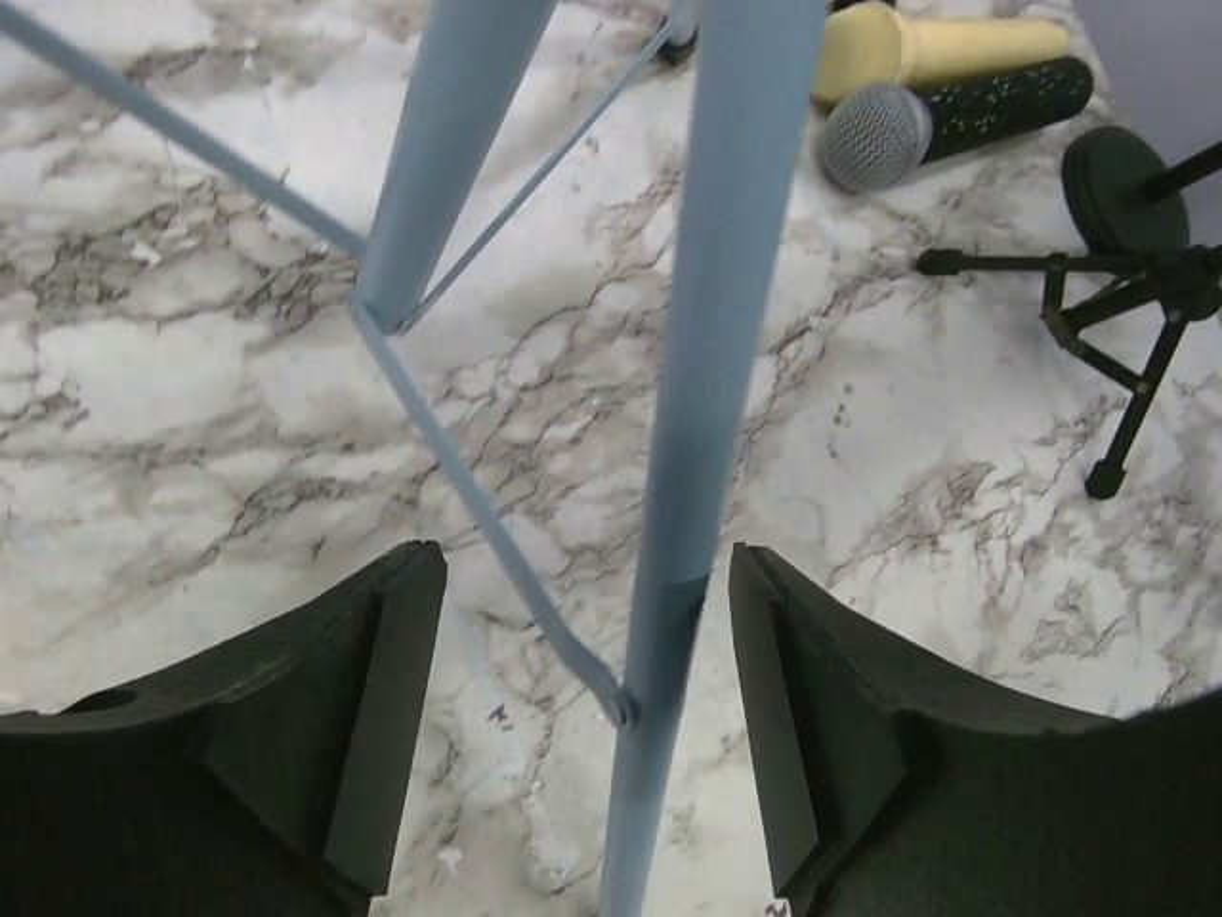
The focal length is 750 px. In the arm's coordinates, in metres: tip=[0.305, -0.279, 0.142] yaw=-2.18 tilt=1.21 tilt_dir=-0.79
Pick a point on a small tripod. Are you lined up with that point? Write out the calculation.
Small tripod: at (1177, 281)
Going straight down, the gripper lands at: (583, 562)
Error right in the image ≈ 0.333 m
Error up in the image ≈ 0.169 m
Image right, in the arm's axes = (cos(yaw), sin(yaw)) = (cos(-2.18), sin(-2.18)) = (-0.572, -0.820)
Image up, in the arm's axes = (-sin(yaw), cos(yaw)) = (0.820, -0.572)
Move = error right * image right + error up * image up = 0.333 * (-0.572, -0.820) + 0.169 * (0.820, -0.572) = (-0.052, -0.370) m
Target = tip + move = (0.305, -0.279) + (-0.052, -0.370) = (0.253, -0.649) m
Length of the move = sqrt((-0.052)^2 + (-0.370)^2) = 0.374 m
Lined up (within 0.02 m)? 0.374 >= 0.02, so no
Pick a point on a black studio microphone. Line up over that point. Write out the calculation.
Black studio microphone: at (888, 128)
Going straight down, the gripper lands at: (583, 562)
Error right in the image ≈ 0.187 m
Error up in the image ≈ 0.233 m
Image right, in the arm's axes = (cos(yaw), sin(yaw)) = (cos(-2.18), sin(-2.18)) = (-0.572, -0.820)
Image up, in the arm's axes = (-sin(yaw), cos(yaw)) = (0.820, -0.572)
Move = error right * image right + error up * image up = 0.187 * (-0.572, -0.820) + 0.233 * (0.820, -0.572) = (0.084, -0.287) m
Target = tip + move = (0.305, -0.279) + (0.084, -0.287) = (0.389, -0.566) m
Length of the move = sqrt(0.084^2 + (-0.287)^2) = 0.299 m
Lined up to begin with (within 0.02 m)? 0.299 >= 0.02, so no
